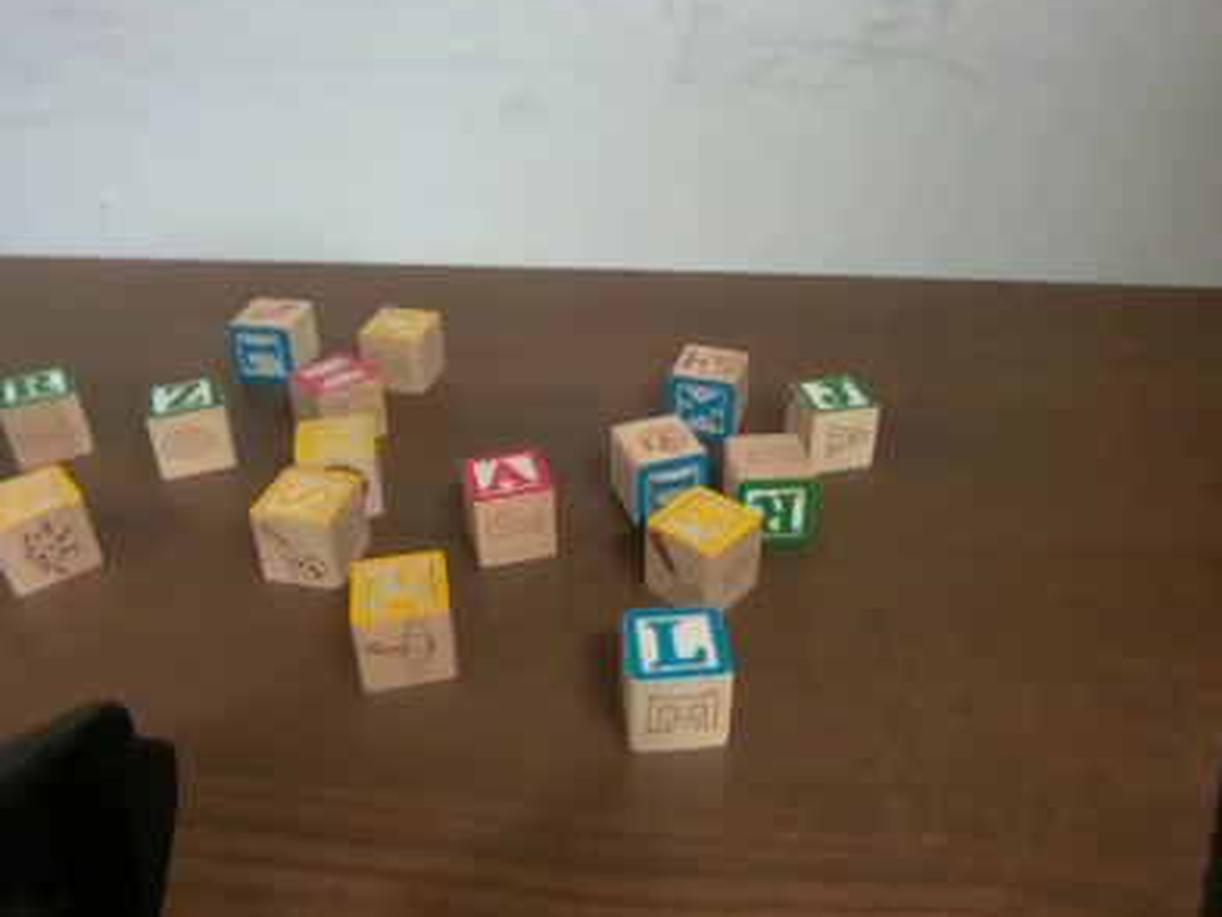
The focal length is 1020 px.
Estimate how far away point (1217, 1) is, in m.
0.541
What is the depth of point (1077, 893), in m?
0.266
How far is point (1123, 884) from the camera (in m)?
0.269
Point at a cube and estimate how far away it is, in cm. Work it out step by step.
Location: (671, 640)
Endpoints: (678, 609), (678, 750)
Apparent size = 750 - 609 = 141 px
Actual size: about 4.2 cm
Depth = focal length * actual size / apparent size = 1020 * 4.2 / 141 = 30.4 cm
